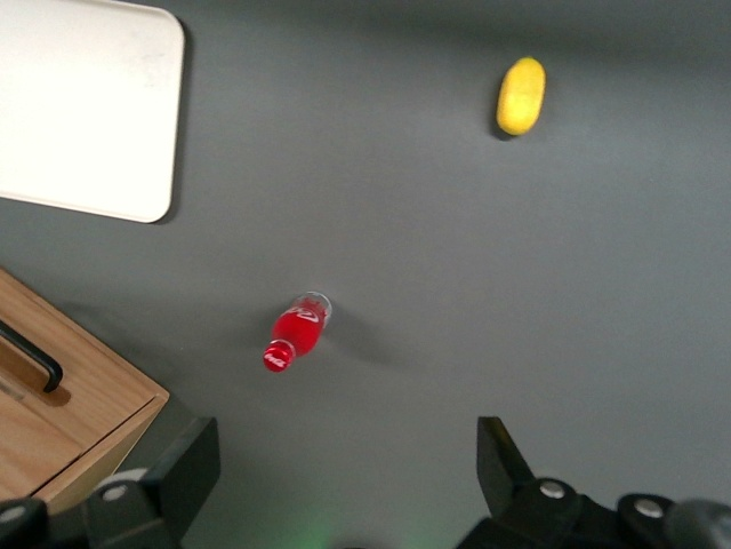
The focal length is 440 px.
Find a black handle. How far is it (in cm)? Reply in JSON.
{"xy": [47, 360], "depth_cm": 50.9}
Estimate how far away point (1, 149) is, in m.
0.593
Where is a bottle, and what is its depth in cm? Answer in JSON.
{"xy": [298, 328], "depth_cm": 48.7}
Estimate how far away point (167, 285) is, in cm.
62.1
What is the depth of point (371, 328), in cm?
61.8
